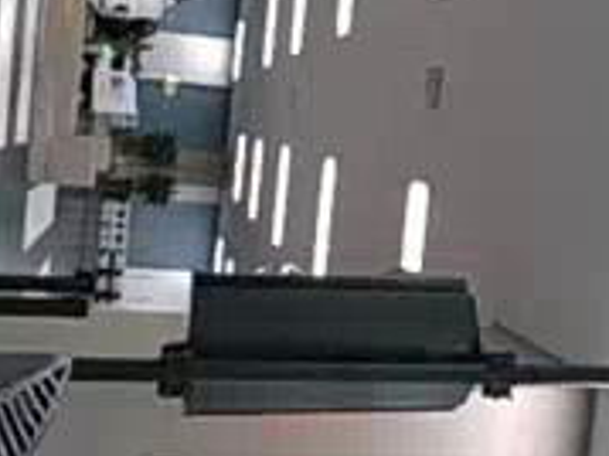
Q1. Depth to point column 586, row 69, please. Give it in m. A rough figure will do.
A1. 2.83 m

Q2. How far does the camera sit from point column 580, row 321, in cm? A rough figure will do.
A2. 285 cm

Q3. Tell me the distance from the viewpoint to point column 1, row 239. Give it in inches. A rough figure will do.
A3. 212 in

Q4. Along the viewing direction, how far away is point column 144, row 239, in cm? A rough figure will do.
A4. 1293 cm

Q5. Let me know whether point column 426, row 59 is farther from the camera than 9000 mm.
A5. No

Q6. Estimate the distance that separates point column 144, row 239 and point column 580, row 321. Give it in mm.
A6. 10786 mm

